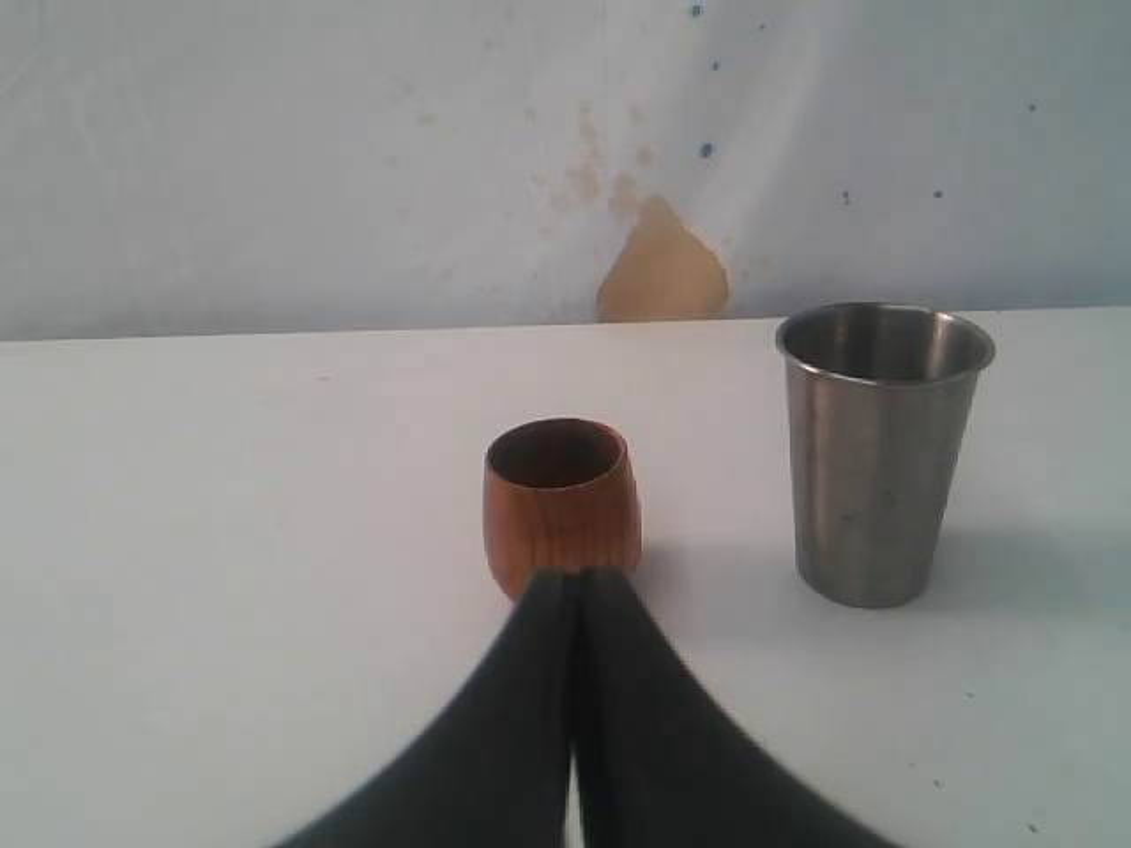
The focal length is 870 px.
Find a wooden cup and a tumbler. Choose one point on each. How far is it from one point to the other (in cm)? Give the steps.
Wooden cup: pixel (559, 502), depth: about 38.3 cm
Tumbler: pixel (882, 451), depth: about 35.7 cm
Difference across the image: about 13.4 cm
Depth difference = 38.3 - 35.7 = 2.6 cm
Distance = sqrt(difference across the image^2 + depth difference^2) = sqrt(13.4^2 + 2.6^2) = 13.6 cm
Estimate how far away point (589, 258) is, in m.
0.77
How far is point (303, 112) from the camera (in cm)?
73.3
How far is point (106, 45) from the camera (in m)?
0.72
